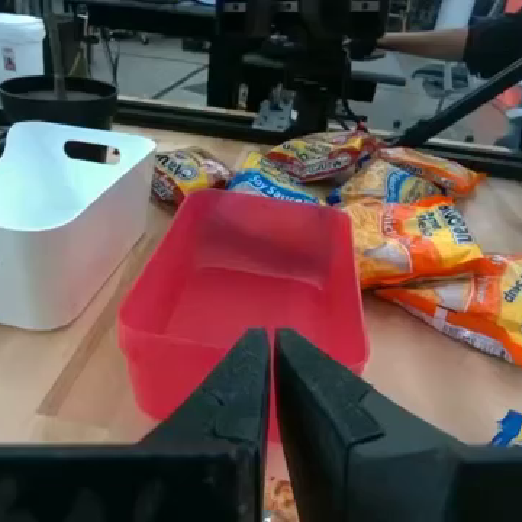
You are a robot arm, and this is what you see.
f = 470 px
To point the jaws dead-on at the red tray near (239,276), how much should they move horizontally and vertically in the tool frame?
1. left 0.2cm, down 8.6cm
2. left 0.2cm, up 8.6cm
1
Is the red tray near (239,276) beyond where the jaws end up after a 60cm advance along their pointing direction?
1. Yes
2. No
2
